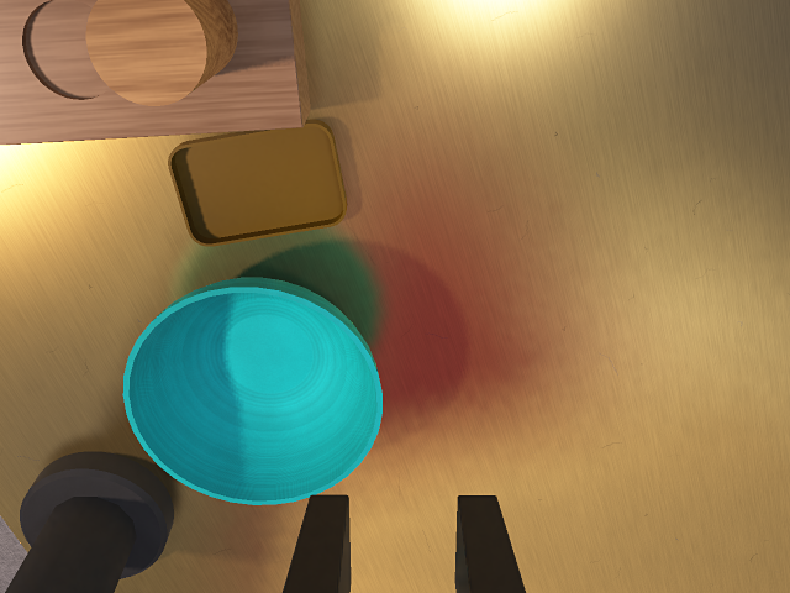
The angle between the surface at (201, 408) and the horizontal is 49°.
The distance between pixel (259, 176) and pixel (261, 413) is 14.3 centimetres.
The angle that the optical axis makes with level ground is 65°.
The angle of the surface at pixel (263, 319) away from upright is 88°.
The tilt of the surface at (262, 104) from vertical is 90°.
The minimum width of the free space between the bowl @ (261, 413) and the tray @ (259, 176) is 2.1 centimetres.
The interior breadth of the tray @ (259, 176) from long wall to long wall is 5.1 centimetres.
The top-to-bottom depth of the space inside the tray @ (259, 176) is 0.8 centimetres.
